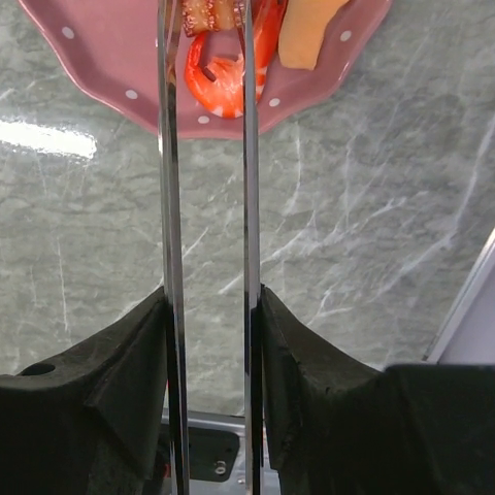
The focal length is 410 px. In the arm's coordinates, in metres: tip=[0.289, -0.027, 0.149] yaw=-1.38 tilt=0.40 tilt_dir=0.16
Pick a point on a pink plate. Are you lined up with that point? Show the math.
Pink plate: at (102, 40)
Spot straight below the gripper: (219, 176)
Offset right in the image ~ -0.064 m
Offset up in the image ~ 0.083 m
Image right, in the arm's axes = (cos(yaw), sin(yaw)) = (cos(-1.38), sin(-1.38)) = (0.190, -0.982)
Image up, in the arm's axes = (-sin(yaw), cos(yaw)) = (0.982, 0.190)
Move = offset right * image right + offset up * image up = -0.064 * (0.190, -0.982) + 0.083 * (0.982, 0.190) = (0.069, 0.079) m
Target = tip + move = (0.289, -0.027) + (0.069, 0.079) = (0.358, 0.052) m
Distance to move = sqrt(0.069**2 + 0.079**2) = 0.105 m
Lined up (within 0.02 m)? 0.105 >= 0.02, so no
